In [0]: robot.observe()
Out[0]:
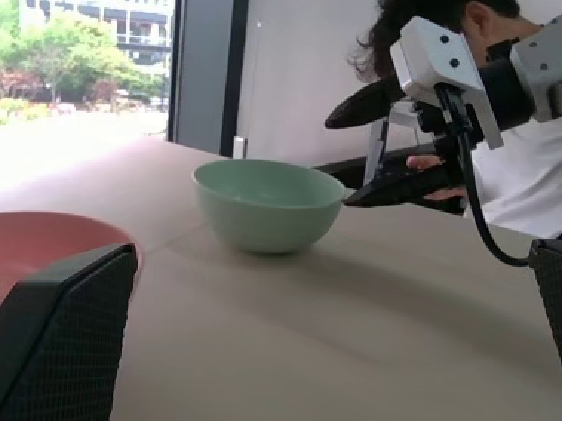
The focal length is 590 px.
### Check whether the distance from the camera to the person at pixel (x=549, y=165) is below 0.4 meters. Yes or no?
No

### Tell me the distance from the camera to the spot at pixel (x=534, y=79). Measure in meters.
0.354

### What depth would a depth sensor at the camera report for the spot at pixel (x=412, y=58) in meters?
0.333

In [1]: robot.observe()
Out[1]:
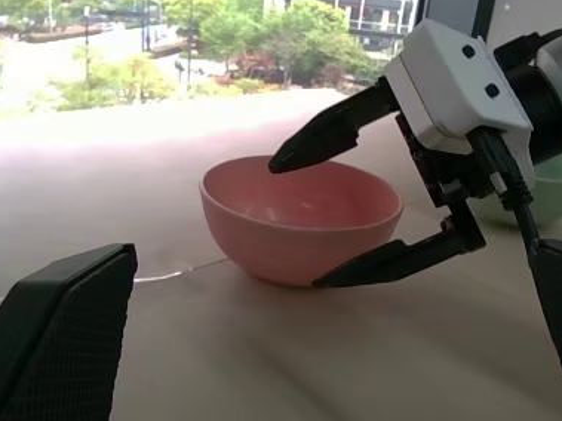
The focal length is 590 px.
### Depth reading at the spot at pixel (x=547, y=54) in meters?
0.262

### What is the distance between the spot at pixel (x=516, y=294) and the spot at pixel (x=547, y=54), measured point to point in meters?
0.176

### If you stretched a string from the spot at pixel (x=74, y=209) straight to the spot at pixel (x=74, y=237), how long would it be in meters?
0.056

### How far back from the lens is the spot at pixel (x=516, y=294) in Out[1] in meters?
0.381

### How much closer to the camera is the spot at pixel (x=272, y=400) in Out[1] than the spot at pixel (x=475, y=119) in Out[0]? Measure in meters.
0.070

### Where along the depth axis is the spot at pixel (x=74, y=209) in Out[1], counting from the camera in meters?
0.458

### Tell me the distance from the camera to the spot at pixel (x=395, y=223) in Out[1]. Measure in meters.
0.346

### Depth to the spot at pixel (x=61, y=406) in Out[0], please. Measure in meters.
0.071

